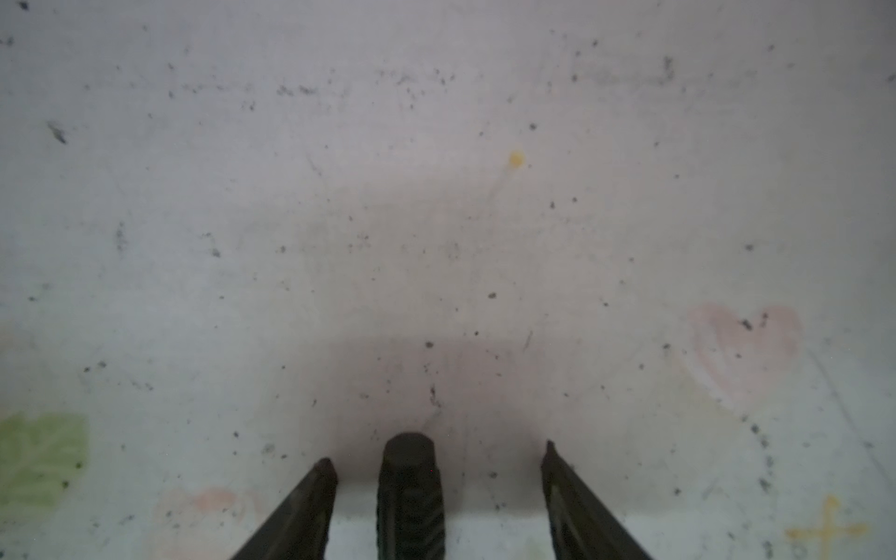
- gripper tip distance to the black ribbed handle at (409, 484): 14 millimetres.
